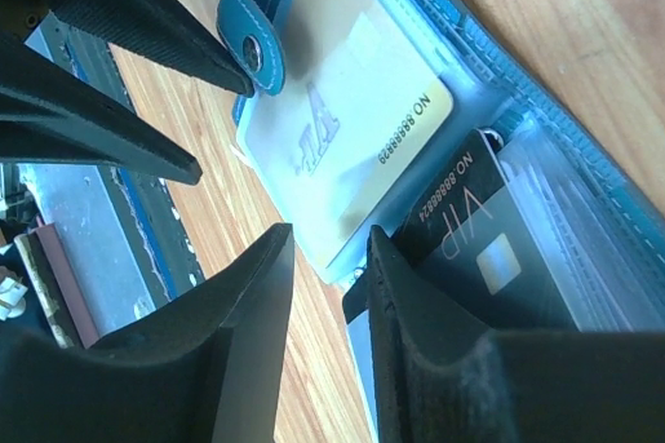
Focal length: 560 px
To avoid crossing, the arm entering from the image's right edge should take which object, the black VIP card located at <461, 238> or the beige credit card located at <332, 134>?
the black VIP card
After rotating the picture a whole turn, is the black VIP card located at <461, 238> on the left or right of the beige credit card located at <332, 134>?
right
If this photo were turned upside down, which would then appear lower in it: the black VIP card located at <461, 238> or the beige credit card located at <332, 134>?
the beige credit card
After applying np.flipud to the image, which would appear lower, the beige credit card located at <332, 134> or the black VIP card located at <461, 238>?
the beige credit card
